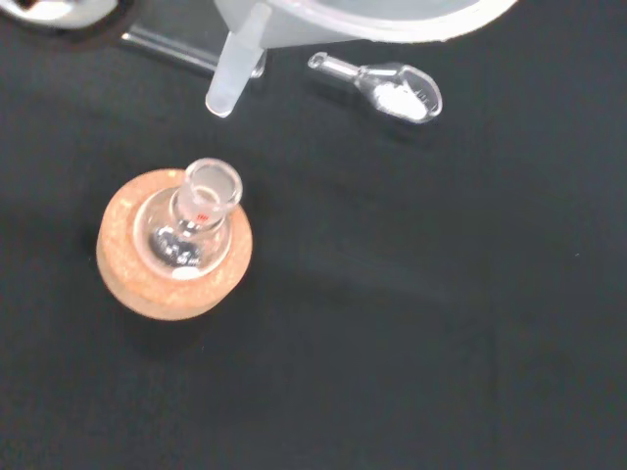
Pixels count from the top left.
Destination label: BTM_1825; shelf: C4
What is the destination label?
BTM_1825
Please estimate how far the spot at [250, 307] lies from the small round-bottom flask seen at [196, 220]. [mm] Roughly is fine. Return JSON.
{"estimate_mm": 84}
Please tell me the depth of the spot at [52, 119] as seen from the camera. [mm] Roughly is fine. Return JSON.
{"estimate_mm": 340}
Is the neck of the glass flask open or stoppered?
Open
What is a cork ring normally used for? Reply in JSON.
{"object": "cork ring", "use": "keeping round-bottomed glassware steady"}
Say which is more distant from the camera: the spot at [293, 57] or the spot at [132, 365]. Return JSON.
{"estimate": "spot at [293, 57]"}
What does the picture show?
A dark surface seen from above, with a clear glass flask on a cork ring, a small glass piece holding something white, and part of a translucent plastic vessel at the top.
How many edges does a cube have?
A cube has 12 edges.
